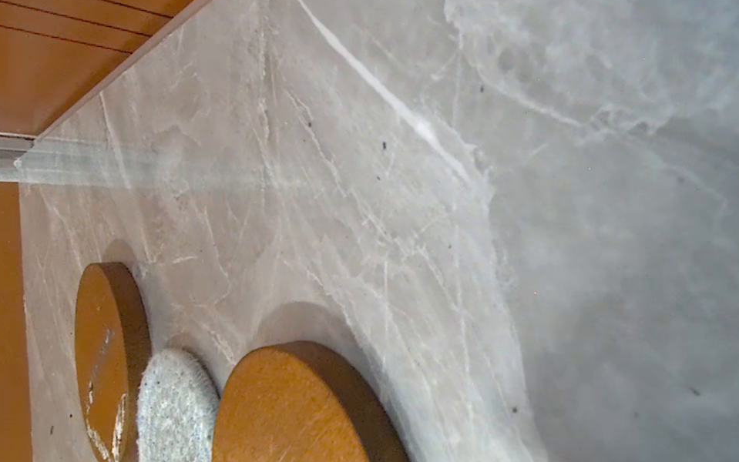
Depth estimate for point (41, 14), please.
327 mm

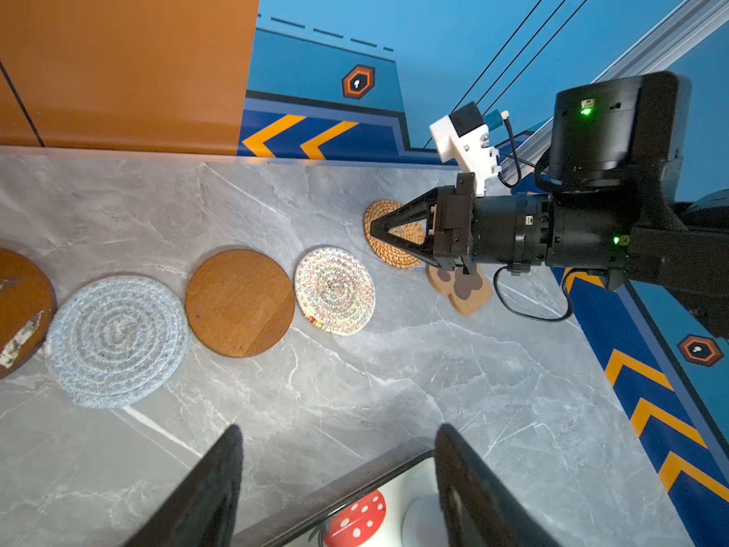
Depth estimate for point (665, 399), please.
567 mm

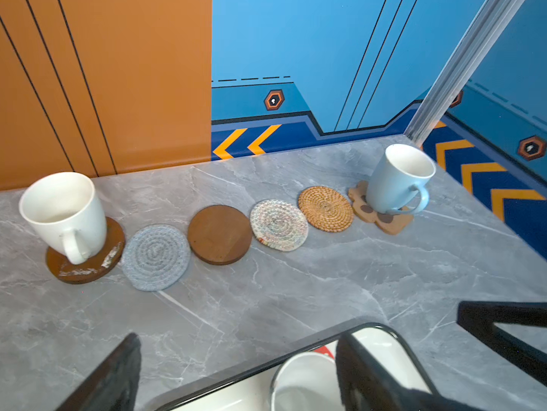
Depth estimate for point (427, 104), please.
736 mm

